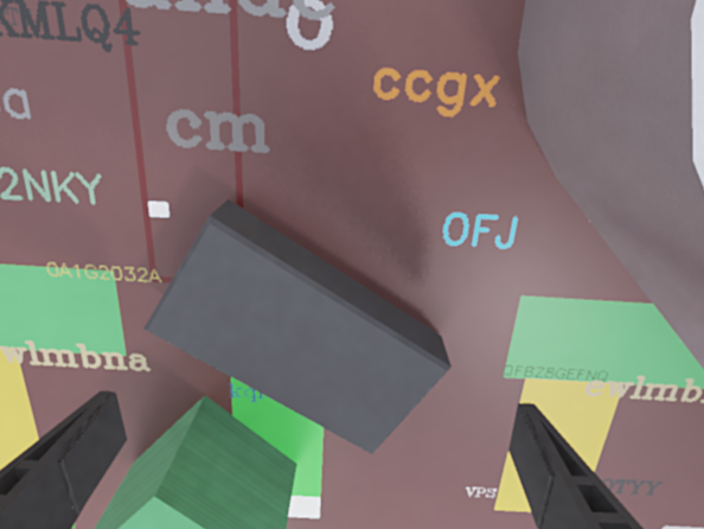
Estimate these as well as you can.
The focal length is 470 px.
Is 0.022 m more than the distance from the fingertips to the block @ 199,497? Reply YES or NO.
NO
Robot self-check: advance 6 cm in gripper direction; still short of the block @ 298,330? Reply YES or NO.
NO
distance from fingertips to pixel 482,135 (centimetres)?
about 9.2 cm
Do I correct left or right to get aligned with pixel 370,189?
right
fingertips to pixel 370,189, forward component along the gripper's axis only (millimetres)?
about 52 mm
